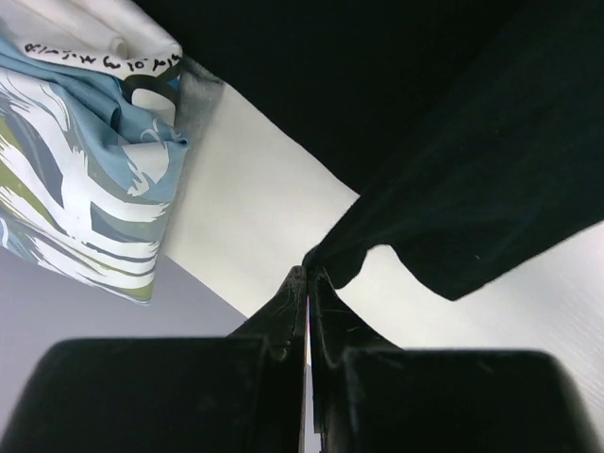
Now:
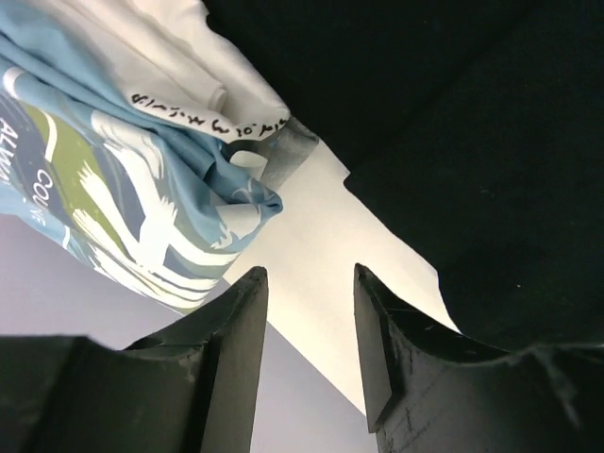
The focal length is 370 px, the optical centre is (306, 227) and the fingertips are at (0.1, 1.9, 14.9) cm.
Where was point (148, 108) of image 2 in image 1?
[42, 54]
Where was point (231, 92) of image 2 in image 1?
[128, 40]
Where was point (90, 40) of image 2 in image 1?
out of view
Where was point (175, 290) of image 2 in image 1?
[114, 262]
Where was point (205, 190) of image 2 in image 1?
[111, 133]
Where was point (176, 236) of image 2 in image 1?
[94, 189]
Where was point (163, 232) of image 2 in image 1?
[82, 188]
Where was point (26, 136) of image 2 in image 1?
out of view
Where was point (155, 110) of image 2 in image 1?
[48, 56]
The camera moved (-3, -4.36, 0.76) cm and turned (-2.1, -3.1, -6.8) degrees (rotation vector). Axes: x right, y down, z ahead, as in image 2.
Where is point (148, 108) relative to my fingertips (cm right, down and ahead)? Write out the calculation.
In image 1: (42, 54)
Lens distortion: small
Corrected for the turn = (42, 54) rotated by (2.1, 3.1, 6.8) degrees = (89, 15)
Shift in y = 15 - 108 = -93 px
Pixels from centre = 15 - 227 = -212 px
Depth = (focal length * move down - pixels from centre * move ahead) / shift = (370 * (-4.36) - (-212) * 0.76) / (-93) = (-1613.2 - (-161.12)) / (-93) = -1452.08 / (-93) = 15.6 cm
Right of the camera = (x - centre x) * depth / focal length = (148 - 306) * 15.6 / 370 = -6.7 cm
Down from the camera = (y - centre y) * depth / focal length = (108 - 227) * 15.6 / 370 = -5.0 cm
Offset = (right, down, depth) - fingertips = (-6.7, -5.0, 15.6) - (0.1, 1.9, 14.9) = (-6.8, -6.9, 0.7) cm
Between the fingers? no
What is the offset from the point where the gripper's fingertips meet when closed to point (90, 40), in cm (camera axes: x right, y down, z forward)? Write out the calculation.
In image 1: out of view, so can't triangulate
Depth: about 15.4 cm
Right of the camera: about -9.2 cm
Down from the camera: about -7.9 cm
Offset = (right, down, depth) - fingertips = (-9.2, -7.9, 15.4) - (0.1, 1.9, 14.9) = (-9.3, -9.8, 0.5) cm
Between the fingers? no
